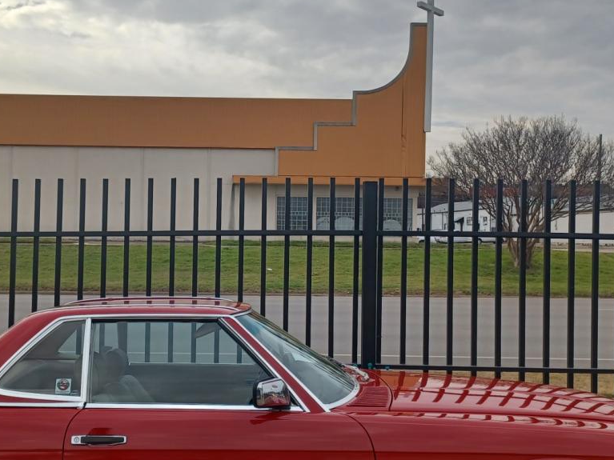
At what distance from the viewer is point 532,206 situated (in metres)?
23.5

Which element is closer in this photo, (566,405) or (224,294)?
(566,405)

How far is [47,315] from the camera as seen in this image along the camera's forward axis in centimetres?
391

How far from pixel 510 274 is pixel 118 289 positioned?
36.0 ft

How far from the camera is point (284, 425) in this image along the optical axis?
3705mm

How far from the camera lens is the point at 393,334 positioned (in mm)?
14967

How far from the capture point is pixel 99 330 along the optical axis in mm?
3960

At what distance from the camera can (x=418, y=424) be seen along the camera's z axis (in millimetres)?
3797

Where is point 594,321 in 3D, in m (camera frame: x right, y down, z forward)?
(2.23, 0.71, 6.99)

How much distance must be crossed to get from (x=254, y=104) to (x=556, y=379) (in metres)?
30.8

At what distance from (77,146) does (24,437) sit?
1436 inches

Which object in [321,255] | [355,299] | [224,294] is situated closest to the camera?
[355,299]

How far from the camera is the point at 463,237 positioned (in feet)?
23.1

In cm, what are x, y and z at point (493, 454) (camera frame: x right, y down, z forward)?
(78, 95, 375)

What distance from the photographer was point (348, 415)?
12.5ft

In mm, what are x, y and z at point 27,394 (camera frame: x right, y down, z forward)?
(-1243, 732, 3730)

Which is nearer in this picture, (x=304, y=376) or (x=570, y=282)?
(x=304, y=376)

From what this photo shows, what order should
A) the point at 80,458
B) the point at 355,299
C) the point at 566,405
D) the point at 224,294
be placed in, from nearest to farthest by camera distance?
1. the point at 80,458
2. the point at 566,405
3. the point at 355,299
4. the point at 224,294

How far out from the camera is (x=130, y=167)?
127 feet

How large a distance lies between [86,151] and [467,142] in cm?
1908

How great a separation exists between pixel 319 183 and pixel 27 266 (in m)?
14.9

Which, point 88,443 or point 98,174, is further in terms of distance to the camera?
point 98,174

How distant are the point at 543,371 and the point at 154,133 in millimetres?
34005
